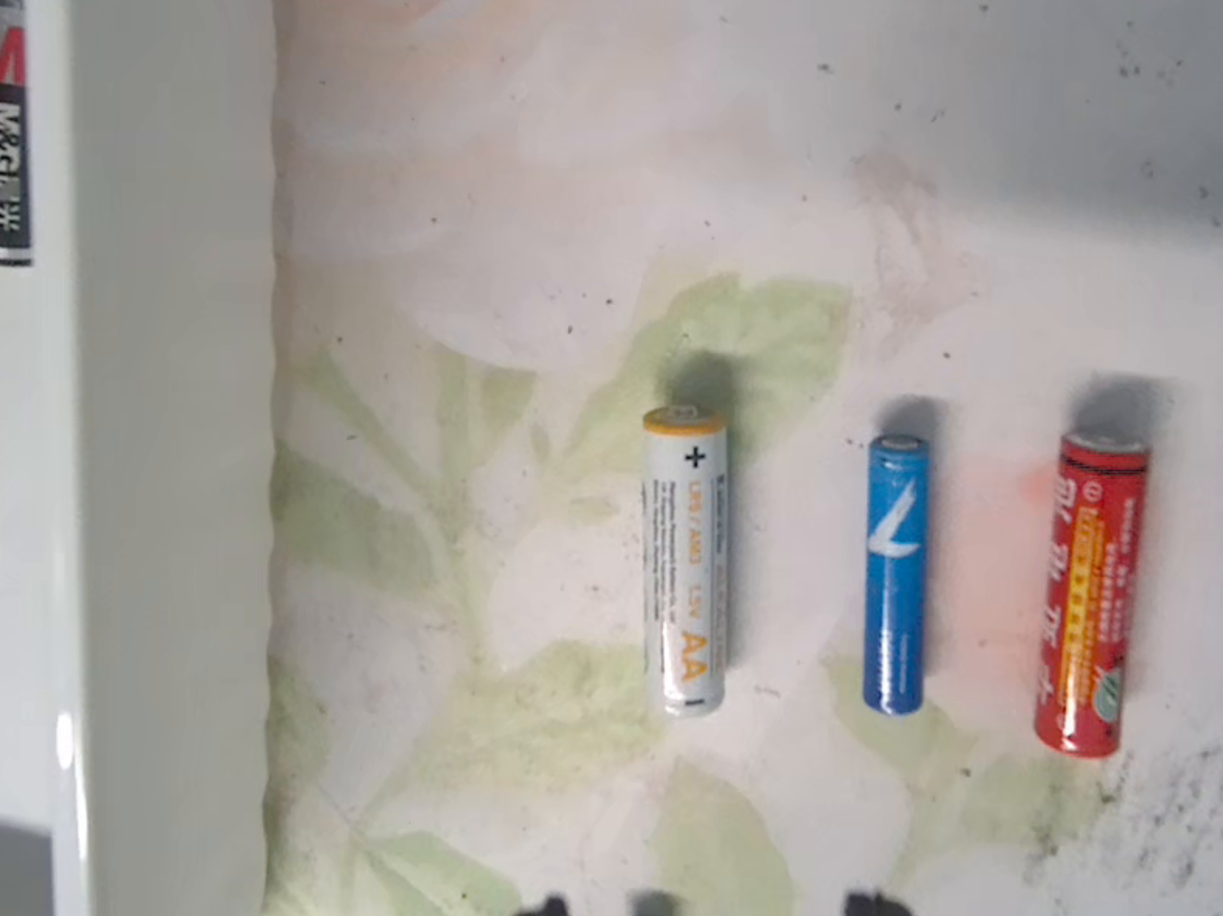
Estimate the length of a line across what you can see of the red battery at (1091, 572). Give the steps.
True size ≈ 4.8 cm
Endpoints: (1072, 755), (1106, 438)
Apparent size = √((1106 - 1072)² + (755 - 438)²) = 319 px
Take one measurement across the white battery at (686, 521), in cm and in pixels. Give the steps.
True size ≈ 5.0 cm
Endpoints: (686, 406), (686, 714)
Apparent size = 714 - 406 = 308 px
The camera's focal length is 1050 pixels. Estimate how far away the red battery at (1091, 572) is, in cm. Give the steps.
Depth = focal length · true size / apparent size = 1050 · 4.8 / 319 = 15.8 cm
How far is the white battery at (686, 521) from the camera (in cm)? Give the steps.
Depth = focal length · true size / apparent size = 1050 · 5.0 / 308 = 17.0 cm
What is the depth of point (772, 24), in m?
0.17
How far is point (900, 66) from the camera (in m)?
0.17
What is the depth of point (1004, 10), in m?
0.16
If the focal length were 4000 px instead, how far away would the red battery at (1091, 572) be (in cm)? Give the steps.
Depth = focal length · true size / apparent size = 4000 · 4.8 / 319 = 60.2 cm
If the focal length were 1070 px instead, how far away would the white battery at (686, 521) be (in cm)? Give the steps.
Depth = focal length · true size / apparent size = 1070 · 5.0 / 308 = 17.4 cm
